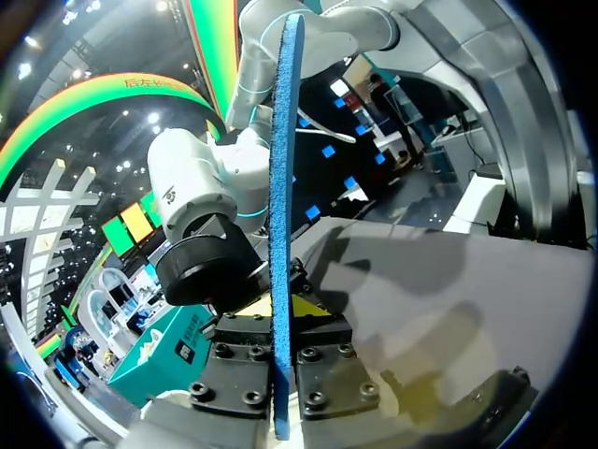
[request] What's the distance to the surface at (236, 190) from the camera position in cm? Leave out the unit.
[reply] 29.3
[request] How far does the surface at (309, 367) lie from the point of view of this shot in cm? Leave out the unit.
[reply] 6.3
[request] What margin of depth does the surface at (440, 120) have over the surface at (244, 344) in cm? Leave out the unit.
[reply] 70.6
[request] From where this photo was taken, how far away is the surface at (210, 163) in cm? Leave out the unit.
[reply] 24.8
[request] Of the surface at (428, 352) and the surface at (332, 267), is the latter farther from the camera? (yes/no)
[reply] yes
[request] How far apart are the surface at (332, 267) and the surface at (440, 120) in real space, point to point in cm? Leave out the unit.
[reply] 108.3
